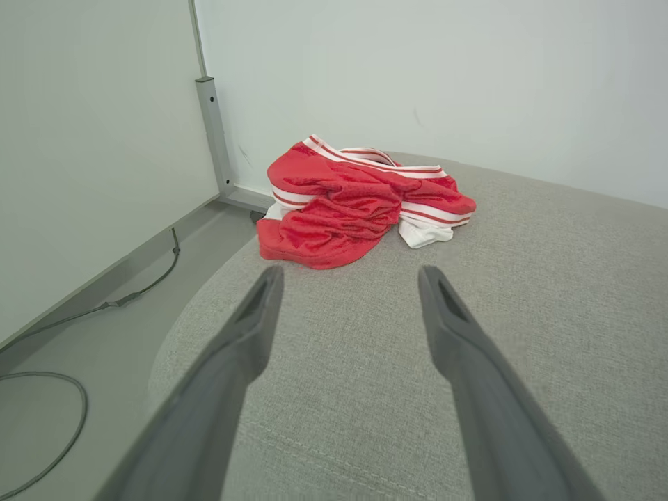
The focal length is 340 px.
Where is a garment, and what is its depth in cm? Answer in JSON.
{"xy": [349, 193], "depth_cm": 33.3}
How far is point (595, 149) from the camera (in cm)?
60.1
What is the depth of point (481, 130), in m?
0.66
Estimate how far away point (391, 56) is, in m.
0.65
